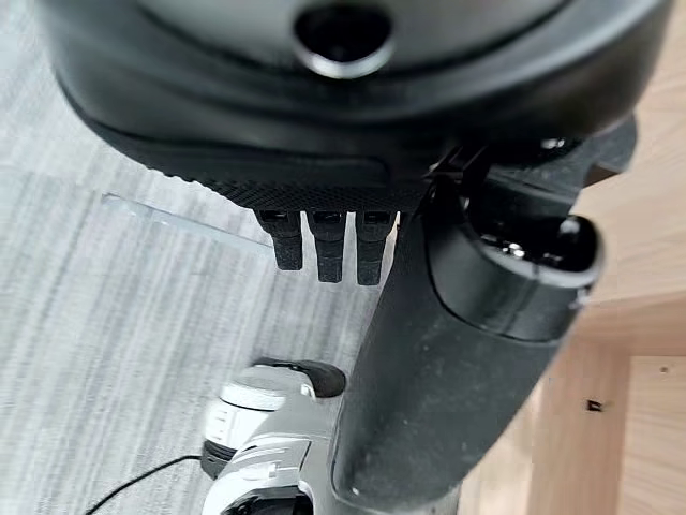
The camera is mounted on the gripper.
Query: For this image, determine the depth of the spot at pixel (370,397). Measure in inches. Reply in plain English.
Result: Roughly 2.7 in from the viewpoint.
Query: Say the depth of the spot at pixel (241,423). Measure in inches. Reply in plain English.
Result: 14.4 in from the camera.
Query: From the camera, how far is the spot at pixel (133,230), in inches? Reply in plain English.
Result: Around 23.3 in.
